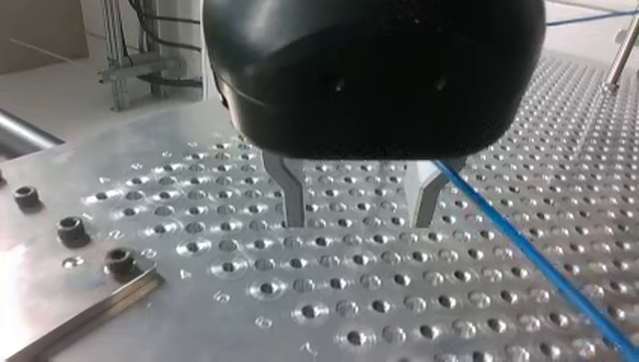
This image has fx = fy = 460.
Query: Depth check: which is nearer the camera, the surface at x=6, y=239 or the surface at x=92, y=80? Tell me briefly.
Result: Closer: the surface at x=6, y=239
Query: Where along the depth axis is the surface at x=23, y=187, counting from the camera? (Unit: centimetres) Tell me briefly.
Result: Close to 21.2 centimeters.
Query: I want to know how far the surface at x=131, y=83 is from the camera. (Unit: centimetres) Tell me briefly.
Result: Roughly 197.6 centimeters.
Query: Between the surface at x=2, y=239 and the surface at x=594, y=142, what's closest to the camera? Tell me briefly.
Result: The surface at x=2, y=239.
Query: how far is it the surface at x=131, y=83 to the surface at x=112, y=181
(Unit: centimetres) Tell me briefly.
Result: Around 194.5 centimeters.
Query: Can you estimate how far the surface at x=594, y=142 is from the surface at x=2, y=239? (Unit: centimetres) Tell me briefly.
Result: Around 38.9 centimeters.
